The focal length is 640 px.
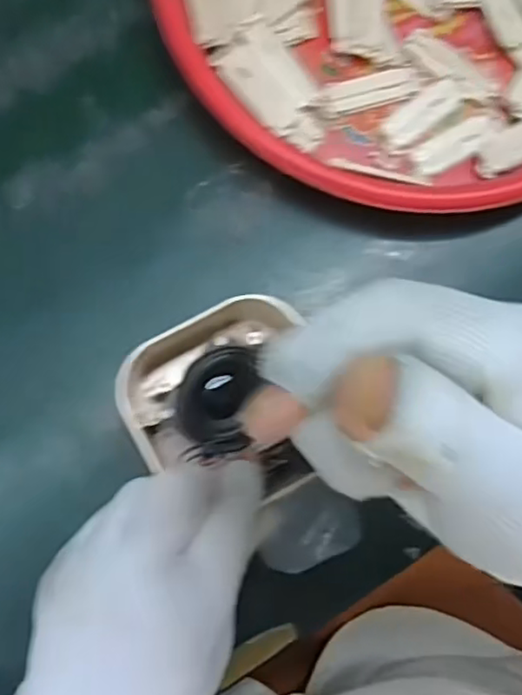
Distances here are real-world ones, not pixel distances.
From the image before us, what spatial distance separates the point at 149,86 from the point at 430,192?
0.550 feet

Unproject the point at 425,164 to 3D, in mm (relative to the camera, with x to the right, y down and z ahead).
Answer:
(92, -104, 362)

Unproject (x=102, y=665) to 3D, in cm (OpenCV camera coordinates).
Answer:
(-5.7, 11.3, 22.5)

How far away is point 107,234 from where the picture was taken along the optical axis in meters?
0.353

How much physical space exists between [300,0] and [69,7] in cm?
13.1

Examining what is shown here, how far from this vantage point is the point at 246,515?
0.266 meters

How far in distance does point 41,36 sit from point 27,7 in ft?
0.060

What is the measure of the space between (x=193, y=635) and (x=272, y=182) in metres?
0.238

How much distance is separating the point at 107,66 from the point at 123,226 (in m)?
0.091

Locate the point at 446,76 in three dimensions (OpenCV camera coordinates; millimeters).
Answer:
(106, -156, 369)

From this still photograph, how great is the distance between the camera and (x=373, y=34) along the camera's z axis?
364 mm

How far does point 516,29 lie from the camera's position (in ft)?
1.219

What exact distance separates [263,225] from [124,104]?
0.104 metres

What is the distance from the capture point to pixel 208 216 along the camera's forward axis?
0.358 m

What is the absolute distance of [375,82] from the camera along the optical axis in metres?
0.365

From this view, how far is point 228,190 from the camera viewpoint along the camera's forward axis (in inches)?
14.12

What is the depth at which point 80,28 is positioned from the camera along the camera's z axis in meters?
0.353

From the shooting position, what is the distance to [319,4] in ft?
1.193
